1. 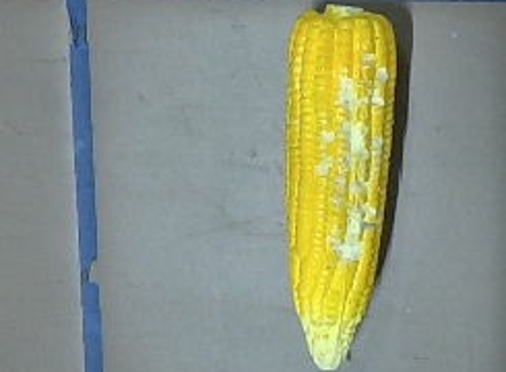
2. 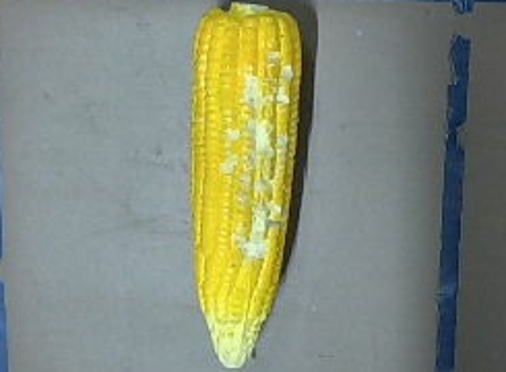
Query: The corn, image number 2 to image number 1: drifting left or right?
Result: right
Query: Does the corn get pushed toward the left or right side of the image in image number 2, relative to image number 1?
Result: left
